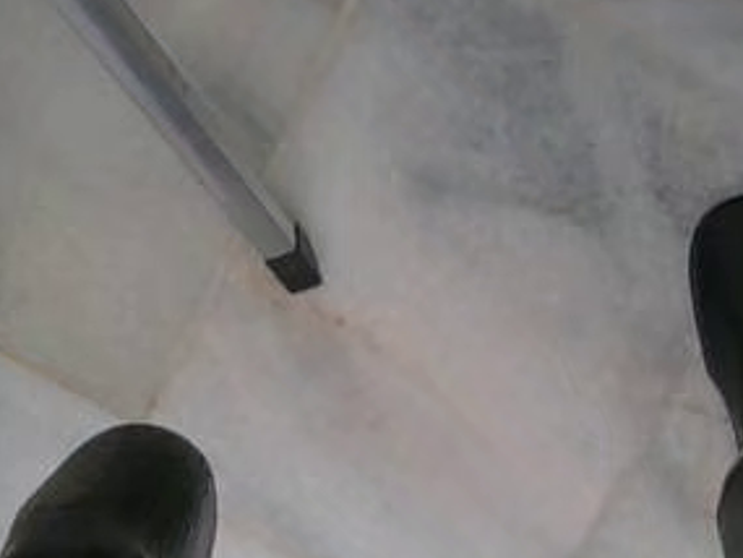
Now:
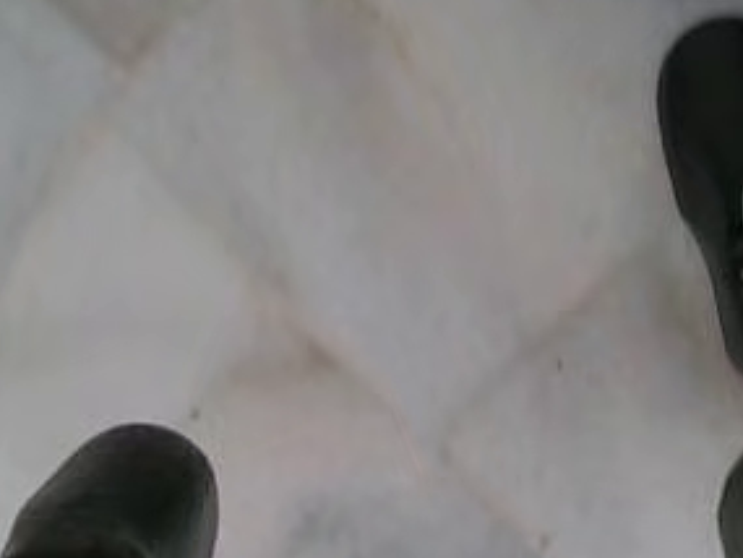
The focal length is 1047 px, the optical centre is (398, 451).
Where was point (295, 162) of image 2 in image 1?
[311, 463]
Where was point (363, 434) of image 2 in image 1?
out of view
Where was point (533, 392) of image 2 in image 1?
out of view
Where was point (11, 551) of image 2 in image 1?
on the gripper
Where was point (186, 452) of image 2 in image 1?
on the gripper
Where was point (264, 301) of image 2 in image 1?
out of view
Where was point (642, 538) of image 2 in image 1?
out of view
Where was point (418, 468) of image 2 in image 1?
out of view
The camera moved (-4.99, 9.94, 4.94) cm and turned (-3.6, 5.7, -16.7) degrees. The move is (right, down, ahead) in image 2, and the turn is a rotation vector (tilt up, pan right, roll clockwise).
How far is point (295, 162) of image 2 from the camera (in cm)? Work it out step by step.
Same point in image 1: (311, 463)
Lens distortion: small
Corrected for the turn = (311, 463) rotated by (3.6, -5.7, 16.7) degrees = (216, 357)
Disparity in y = 357 - 162 = 195 px
Pixels from centre = 357 - 451 = -94 px
Depth = (focal length * move down - pixels from centre * move ahead) / disparity = (1047 * 9.94 - (-94) * 4.94) / 195 = (10407.18 - (-464.36)) / 195 = 10871.54 / 195 = 55.8 cm
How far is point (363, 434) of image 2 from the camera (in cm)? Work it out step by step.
Same point in image 1: out of view, so can't triangulate
Depth by eye ~ 57.8 cm
